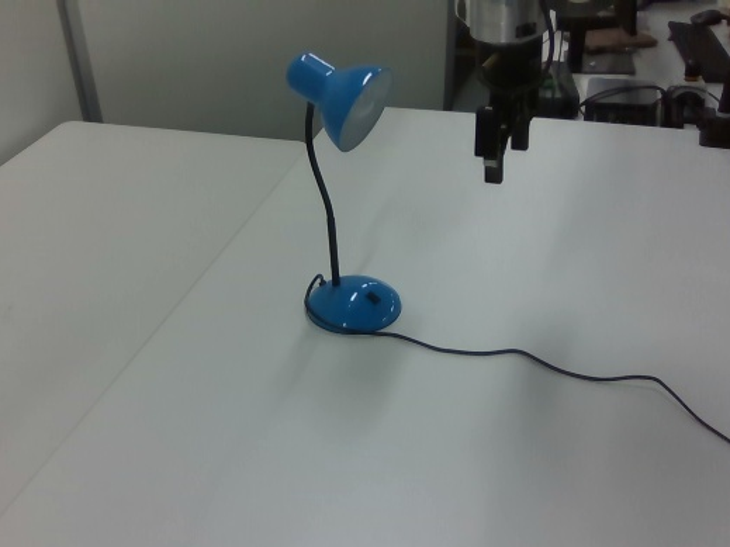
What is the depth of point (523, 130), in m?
1.090
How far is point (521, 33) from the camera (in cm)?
94.0
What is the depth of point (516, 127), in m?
1.093
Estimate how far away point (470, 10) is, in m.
0.959
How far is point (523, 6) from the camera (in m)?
0.923
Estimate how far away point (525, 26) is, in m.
0.936
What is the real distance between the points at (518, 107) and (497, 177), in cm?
8.5
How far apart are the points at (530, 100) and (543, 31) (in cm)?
13.2
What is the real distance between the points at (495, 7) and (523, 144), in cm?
21.9
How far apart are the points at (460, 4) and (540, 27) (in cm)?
11.0
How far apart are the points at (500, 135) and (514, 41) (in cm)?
11.3
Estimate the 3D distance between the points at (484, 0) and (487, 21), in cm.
2.3
